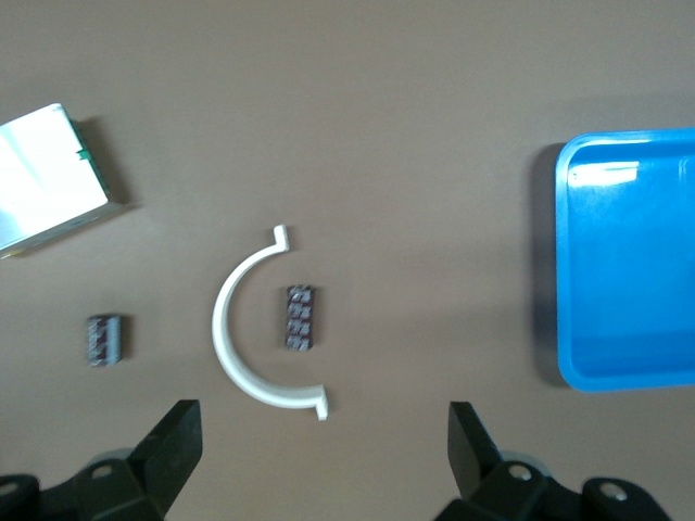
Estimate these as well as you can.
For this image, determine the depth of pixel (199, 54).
About 416 mm
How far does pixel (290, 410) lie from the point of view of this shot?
About 449 mm
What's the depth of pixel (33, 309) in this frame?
About 427 mm
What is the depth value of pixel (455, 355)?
About 454 mm
